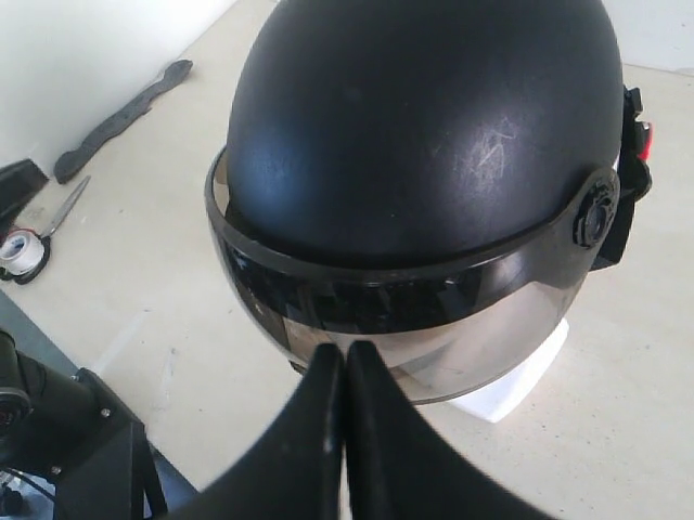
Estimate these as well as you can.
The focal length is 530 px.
How far does the long dark wavy strip at (120,108) lie from the point of view of this shot? Reply in plain English.
=> The camera is separated from the long dark wavy strip at (120,108) by 94.4 centimeters.
Compute the depth of the point at (437,195) in camera coordinates. Reply in plain English.
=> The camera is separated from the point at (437,195) by 21.7 centimeters.
What's the depth to the point at (26,325)? Reply in plain English.
=> Along the camera's viewing axis, the point at (26,325) is 73.4 centimeters out.
How much distance separates the camera from the point at (618,112)? Reply in plain English.
=> In this image, the depth of the point at (618,112) is roughly 26.1 centimeters.
